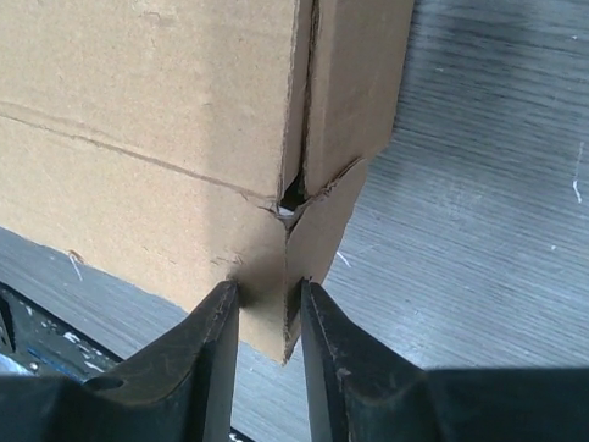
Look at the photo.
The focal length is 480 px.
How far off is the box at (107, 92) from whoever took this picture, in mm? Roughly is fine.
about 132 millimeters
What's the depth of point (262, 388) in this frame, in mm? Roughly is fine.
about 291 millimeters
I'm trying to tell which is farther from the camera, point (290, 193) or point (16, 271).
point (16, 271)
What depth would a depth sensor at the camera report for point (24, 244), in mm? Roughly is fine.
about 364 millimeters
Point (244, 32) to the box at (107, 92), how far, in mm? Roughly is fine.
about 51 millimeters
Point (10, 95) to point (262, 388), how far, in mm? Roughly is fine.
about 212 millimeters
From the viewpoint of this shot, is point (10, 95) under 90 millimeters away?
no
